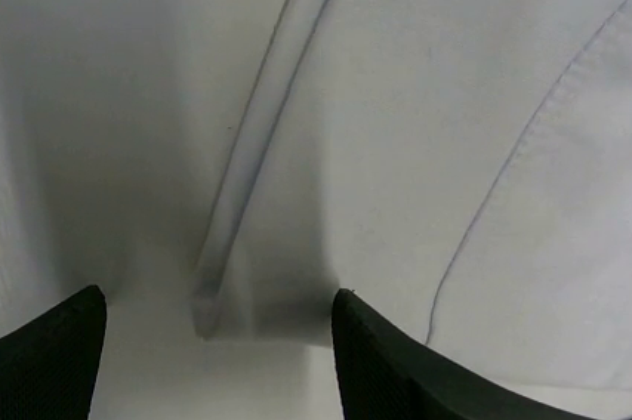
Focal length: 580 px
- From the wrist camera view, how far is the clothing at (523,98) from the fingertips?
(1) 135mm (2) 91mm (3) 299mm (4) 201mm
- (2) 91mm
